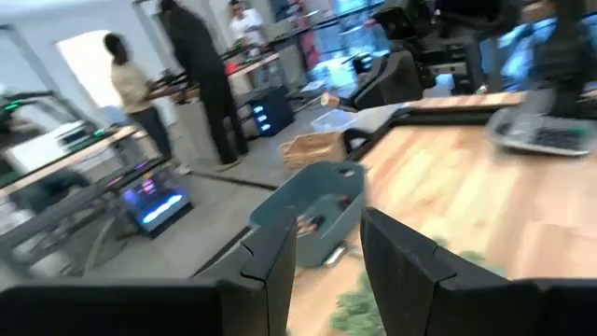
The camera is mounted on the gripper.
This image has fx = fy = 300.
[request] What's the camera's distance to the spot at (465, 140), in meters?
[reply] 0.651 meters
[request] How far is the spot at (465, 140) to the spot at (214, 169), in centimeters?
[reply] 327.5 centimeters
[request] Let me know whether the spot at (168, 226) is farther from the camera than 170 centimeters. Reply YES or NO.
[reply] YES
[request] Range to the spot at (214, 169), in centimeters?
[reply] 360.9 centimeters
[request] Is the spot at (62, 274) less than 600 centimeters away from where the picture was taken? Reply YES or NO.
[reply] YES
